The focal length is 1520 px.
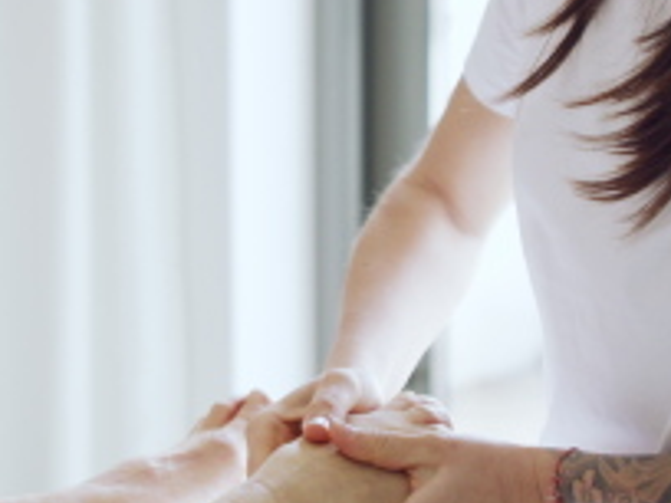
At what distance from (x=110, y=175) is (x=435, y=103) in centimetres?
44

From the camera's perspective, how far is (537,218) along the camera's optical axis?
1154 mm

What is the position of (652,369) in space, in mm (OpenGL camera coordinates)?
(217, -82, -1074)

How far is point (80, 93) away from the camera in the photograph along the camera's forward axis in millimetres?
1949

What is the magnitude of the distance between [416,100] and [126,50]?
380 mm

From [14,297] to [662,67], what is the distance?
122 centimetres

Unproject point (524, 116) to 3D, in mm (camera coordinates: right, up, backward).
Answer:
(143, 103, -1180)

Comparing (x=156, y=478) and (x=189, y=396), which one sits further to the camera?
(x=189, y=396)

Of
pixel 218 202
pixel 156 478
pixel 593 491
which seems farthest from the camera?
pixel 218 202

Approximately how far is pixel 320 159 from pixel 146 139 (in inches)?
9.1

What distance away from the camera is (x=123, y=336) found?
6.37ft

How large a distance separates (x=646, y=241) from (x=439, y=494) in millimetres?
227

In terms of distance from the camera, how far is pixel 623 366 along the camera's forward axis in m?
1.10

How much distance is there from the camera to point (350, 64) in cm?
199

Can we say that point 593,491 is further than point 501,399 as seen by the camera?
No

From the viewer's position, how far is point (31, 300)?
2018mm

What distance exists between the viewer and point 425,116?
6.52ft

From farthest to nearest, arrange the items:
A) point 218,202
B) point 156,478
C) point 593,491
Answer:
point 218,202 → point 156,478 → point 593,491

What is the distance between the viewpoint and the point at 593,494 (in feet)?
3.30

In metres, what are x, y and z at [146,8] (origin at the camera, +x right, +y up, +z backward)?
(-0.24, 0.31, -1.91)

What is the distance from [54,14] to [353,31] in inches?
15.3

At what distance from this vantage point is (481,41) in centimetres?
131

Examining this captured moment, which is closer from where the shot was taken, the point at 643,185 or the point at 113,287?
the point at 643,185
